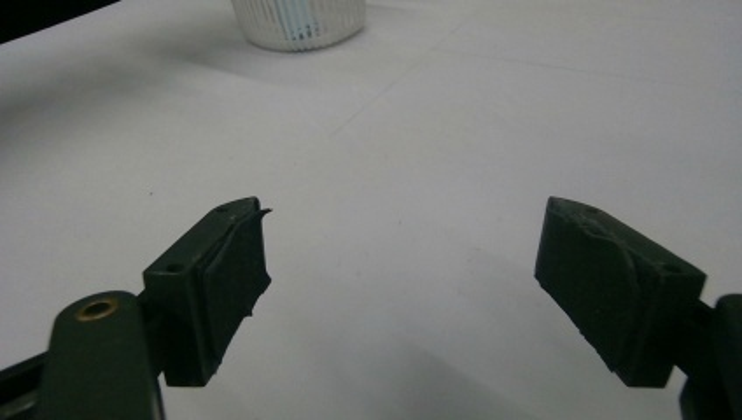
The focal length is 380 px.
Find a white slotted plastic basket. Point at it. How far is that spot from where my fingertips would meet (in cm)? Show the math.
Where the fingertips would meet: pixel (400, 239), depth ≈ 11.2 cm
White slotted plastic basket: pixel (284, 25), depth ≈ 31.0 cm
Ahead = object depth - fingertip depth = 31.0 - 11.2 = 19.8 cm
Right of the fingertips ≈ -7.9 cm
Down from the fingertips ≈ -16.1 cm
Distance = sqrt(ahead^2 + right^2 + down^2) = sqrt(19.8^2 + (-7.9)^2 + (-16.1)^2) = 26.7 cm
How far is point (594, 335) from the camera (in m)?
0.081
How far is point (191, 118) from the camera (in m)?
0.275
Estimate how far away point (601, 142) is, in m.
0.200
